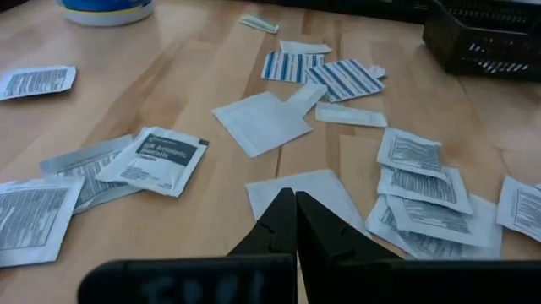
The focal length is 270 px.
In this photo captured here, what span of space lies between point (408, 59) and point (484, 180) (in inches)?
7.14

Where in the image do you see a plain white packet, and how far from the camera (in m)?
[318,181], 0.187 m

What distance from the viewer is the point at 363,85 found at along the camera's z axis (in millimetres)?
272

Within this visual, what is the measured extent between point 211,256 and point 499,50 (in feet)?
1.12

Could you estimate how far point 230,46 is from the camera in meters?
0.31

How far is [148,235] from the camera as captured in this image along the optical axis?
0.15 meters

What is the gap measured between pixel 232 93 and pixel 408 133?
0.16 meters

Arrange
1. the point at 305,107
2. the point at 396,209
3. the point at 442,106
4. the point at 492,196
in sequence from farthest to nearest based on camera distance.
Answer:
1. the point at 442,106
2. the point at 305,107
3. the point at 492,196
4. the point at 396,209

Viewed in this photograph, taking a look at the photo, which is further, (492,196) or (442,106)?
(442,106)

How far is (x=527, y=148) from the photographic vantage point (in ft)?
0.75

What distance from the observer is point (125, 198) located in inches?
6.51

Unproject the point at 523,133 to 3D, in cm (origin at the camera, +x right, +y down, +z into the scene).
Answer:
(22.4, -1.9, 24.2)

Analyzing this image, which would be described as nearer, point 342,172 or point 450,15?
point 342,172

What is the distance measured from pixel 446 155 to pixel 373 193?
0.266 feet

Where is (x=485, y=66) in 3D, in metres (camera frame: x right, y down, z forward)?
(0.232, -0.096, 0.296)

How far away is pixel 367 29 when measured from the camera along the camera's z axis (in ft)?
1.24

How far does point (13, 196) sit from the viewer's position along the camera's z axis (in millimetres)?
157

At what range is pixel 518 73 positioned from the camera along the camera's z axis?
30.0 cm
